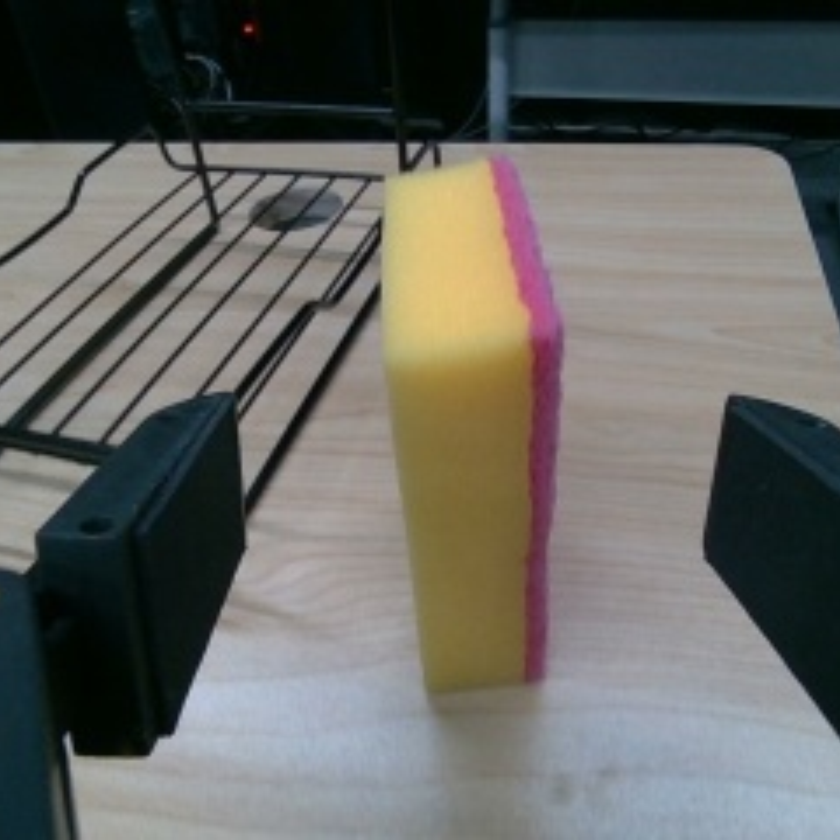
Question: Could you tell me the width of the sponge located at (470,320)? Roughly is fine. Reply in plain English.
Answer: The sponge located at (470,320) measures 29 mm across.

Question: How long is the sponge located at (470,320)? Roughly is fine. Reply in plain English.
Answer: The longest side of the sponge located at (470,320) is approximately 121 mm.

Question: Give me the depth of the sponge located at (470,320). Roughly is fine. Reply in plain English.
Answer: Looking through the camera, the sponge located at (470,320) is about 124 mm away.

